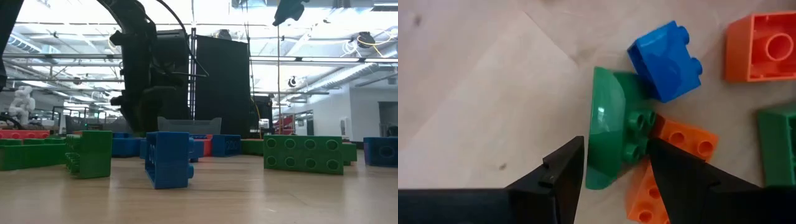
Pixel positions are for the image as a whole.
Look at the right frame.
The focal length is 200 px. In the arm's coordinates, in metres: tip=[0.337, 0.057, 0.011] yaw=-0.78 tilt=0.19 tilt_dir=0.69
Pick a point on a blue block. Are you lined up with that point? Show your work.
Blue block: pixel (665, 59)
Where the gripper would land: (617, 148)
Offset right in the picture ~ 0.019 m
Offset up in the picture ~ 0.046 m
Picture right, in the arm's axes = (cos(yaw), sin(yaw)) = (cos(-0.78), sin(-0.78)) = (0.711, -0.703)
Picture up, in the arm's axes = (-sin(yaw), cos(yaw)) = (0.703, 0.711)
Move = offset right * picture right + offset up * picture up = 0.019 * (0.711, -0.703) + 0.046 * (0.703, 0.711) = (0.046, 0.019) m
Goal = tip + move = (0.337, 0.057) + (0.046, 0.019) = (0.383, 0.076) m
Length of the move = sqrt(0.046**2 + 0.019**2) = 0.050 m
Lined up (within 0.02 m)? 0.050 >= 0.02, so no
